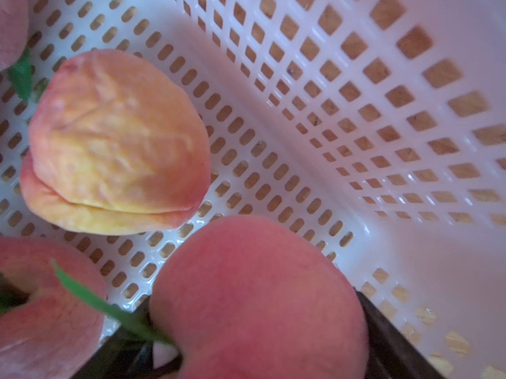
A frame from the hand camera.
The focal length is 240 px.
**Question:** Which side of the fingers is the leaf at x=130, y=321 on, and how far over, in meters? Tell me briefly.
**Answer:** It's 0.037 metres to the left.

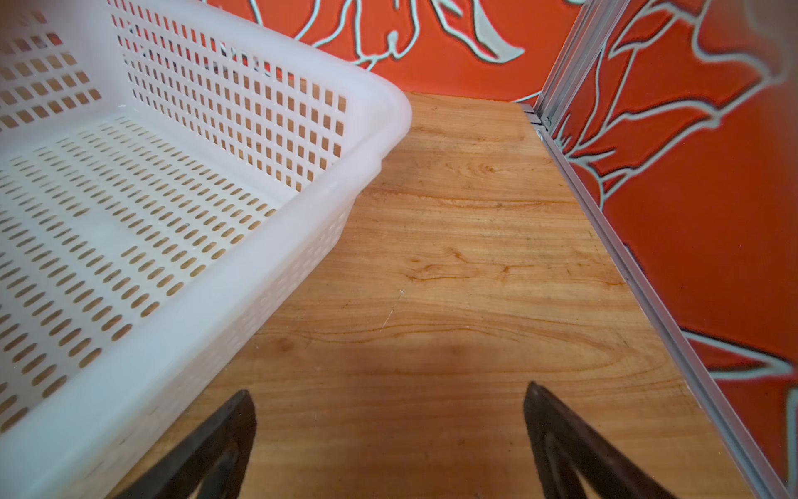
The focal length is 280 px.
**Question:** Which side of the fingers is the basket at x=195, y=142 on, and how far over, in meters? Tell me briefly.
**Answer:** It's 0.182 metres to the left.

